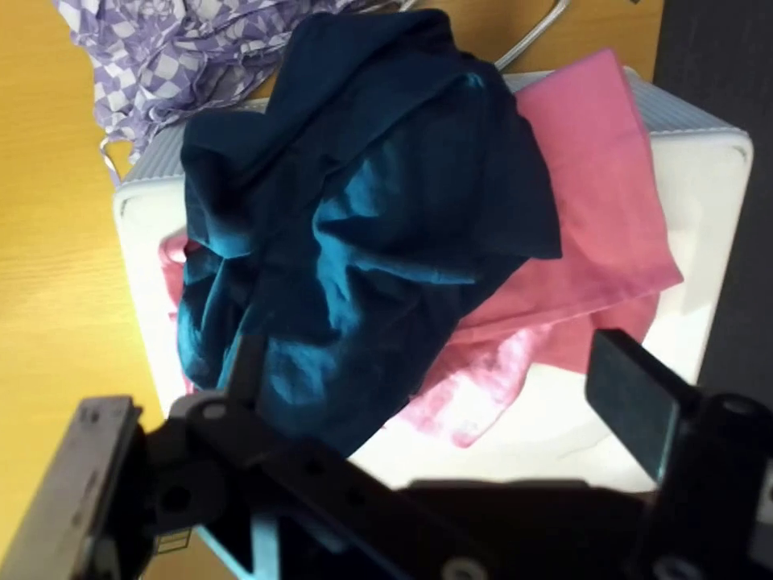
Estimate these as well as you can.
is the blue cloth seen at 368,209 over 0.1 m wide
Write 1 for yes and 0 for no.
1
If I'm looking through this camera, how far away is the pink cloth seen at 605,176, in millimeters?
approx. 299 mm
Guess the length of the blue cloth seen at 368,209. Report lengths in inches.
approx. 8.8 in
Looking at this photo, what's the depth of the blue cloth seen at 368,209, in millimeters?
approx. 280 mm
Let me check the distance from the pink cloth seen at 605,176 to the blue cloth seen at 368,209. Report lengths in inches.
approx. 4.9 in
